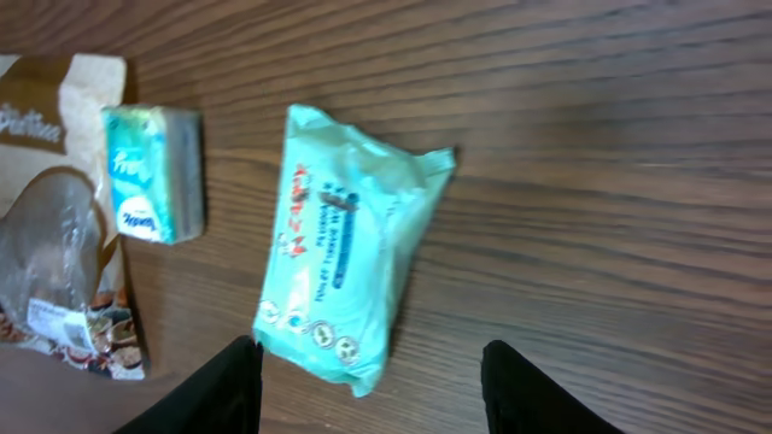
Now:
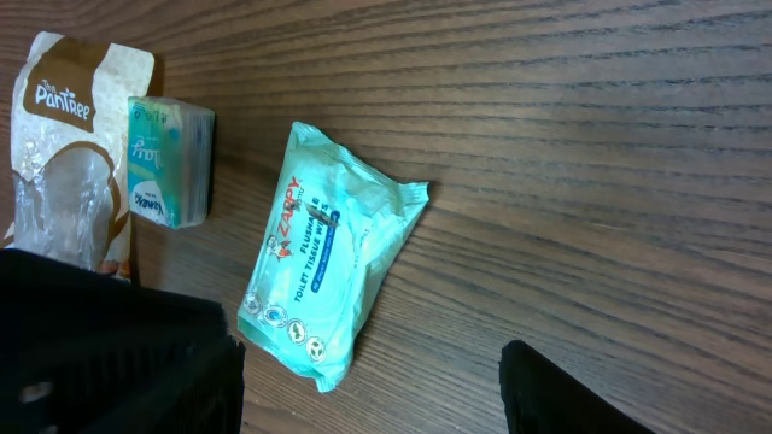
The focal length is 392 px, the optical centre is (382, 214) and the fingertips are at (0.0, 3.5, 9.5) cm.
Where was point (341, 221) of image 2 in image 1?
[360, 203]
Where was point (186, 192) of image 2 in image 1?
[179, 202]
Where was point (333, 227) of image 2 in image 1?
[352, 211]
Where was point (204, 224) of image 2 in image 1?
[202, 236]
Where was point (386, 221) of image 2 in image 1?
[410, 195]
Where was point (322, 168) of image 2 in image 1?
[329, 150]
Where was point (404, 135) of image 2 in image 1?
[415, 102]
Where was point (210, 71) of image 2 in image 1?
[188, 68]
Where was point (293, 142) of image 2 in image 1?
[292, 128]
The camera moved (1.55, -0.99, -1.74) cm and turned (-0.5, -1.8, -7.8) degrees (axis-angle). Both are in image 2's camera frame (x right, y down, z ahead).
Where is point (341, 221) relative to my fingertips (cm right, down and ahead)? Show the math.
Match in image 1: (360, 203)
Lens distortion: small
With the camera's turn undone = (360, 203) rotated by (0.5, 1.8, 7.8) degrees = (374, 198)
Parallax in x = 374 - 341 = 33 px
Pixels from centre = 374 - 382 = -8 px
Depth = (focal length * move right - pixels from centre * move ahead) / parallax = (392 * 1.55 - (-8) * (-1.74)) / 33 = (607.6 - 13.92) / 33 = 593.68 / 33 = 18.0 cm
Right of the camera = (x - centre x) * depth / focal length = (341 - 382) * 18.0 / 392 = -1.9 cm
Down from the camera = (y - centre y) * depth / focal length = (221 - 214) * 18.0 / 392 = 0.3 cm
From the fingertips = (right, down, depth) - fingertips = (-1.9, 0.3, 18.0) - (0.0, 3.5, 9.5) = (-1.9, -3.2, 8.5) cm
Is that point where the fingertips would close? no
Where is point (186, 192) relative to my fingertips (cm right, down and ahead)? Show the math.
Match in image 1: (179, 202)
Lens distortion: small
With the camera's turn undone = (179, 202) rotated by (0.5, 1.8, 7.8) degrees = (198, 173)
Parallax in y = 173 - 192 = -19 px
Pixels from centre = 173 - 214 = -41 px
Depth = (focal length * move down - pixels from centre * move ahead) / parallax = (392 * (-0.99) - (-41) * (-1.74)) / (-19) = (-388.08 - 71.34) / (-19) = -459.42 / (-19) = 24.2 cm
Right of the camera = (x - centre x) * depth / focal length = (186 - 382) * 24.2 / 392 = -12.1 cm
Down from the camera = (y - centre y) * depth / focal length = (192 - 214) * 24.2 / 392 = -1.4 cm
From the fingertips = (right, down, depth) - fingertips = (-12.1, -1.4, 24.2) - (0.0, 3.5, 9.5) = (-12.1, -4.9, 14.7) cm
Is that point where the fingertips would close? no
